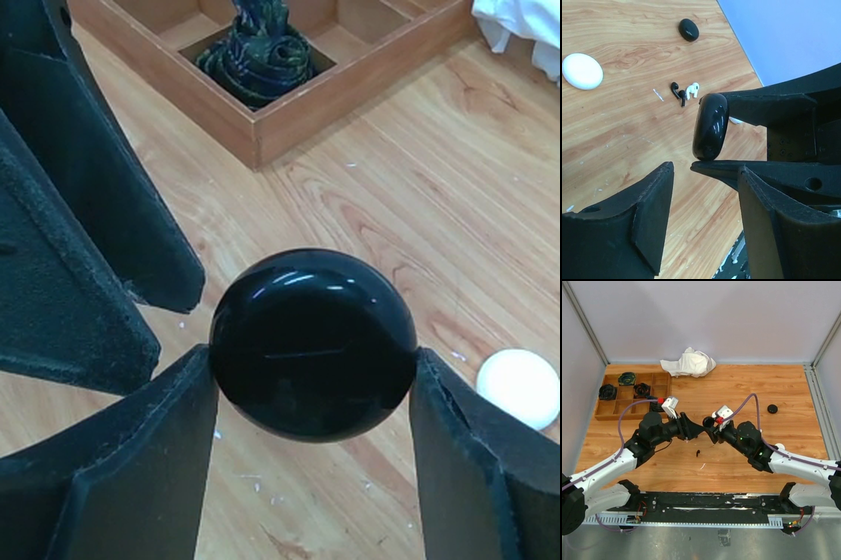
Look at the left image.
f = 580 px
Range to the spot at x=227, y=222? Roughly is fine. The image puts the spot at x=227, y=222 at a depth of 40 centimetres.
Depth reading at the glossy black round charging case at x=311, y=344? Roughly is fine. The glossy black round charging case at x=311, y=344 is at a depth of 13 centimetres.
Measure the glossy black round charging case at x=311, y=344 to the spot at x=468, y=142, straight line. Roughly is fine. The actual distance between the glossy black round charging case at x=311, y=344 and the spot at x=468, y=142 is close to 37 centimetres.
Compute the norm of the vector from the spot at x=142, y=255 to the spot at x=169, y=337. Roughly is fine. The vector from the spot at x=142, y=255 to the spot at x=169, y=337 has a length of 20 centimetres.
Taking depth into account, what's the distance between the spot at x=422, y=544 and the spot at x=355, y=82? Roughly is fine. The spot at x=422, y=544 and the spot at x=355, y=82 are 32 centimetres apart.
